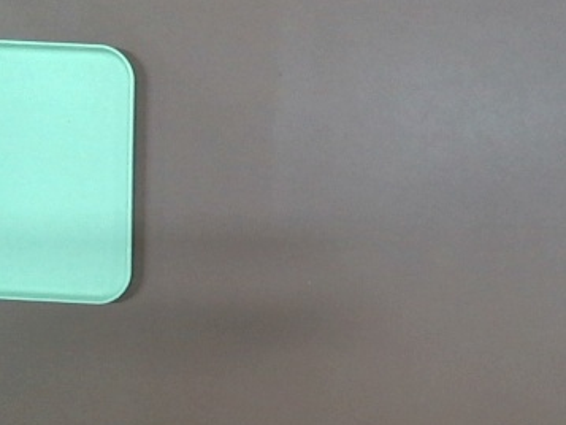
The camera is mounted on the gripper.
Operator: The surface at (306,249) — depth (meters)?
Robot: Approximately 0.643 meters
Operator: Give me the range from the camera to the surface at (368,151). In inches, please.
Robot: Approximately 24.7 inches
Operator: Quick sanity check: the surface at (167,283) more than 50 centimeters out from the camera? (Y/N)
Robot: Y
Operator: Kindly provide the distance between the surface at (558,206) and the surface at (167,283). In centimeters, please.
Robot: Approximately 41.7 centimeters
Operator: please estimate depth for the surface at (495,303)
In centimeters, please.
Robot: Approximately 62.3 centimeters
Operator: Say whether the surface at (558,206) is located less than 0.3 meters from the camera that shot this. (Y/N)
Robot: N
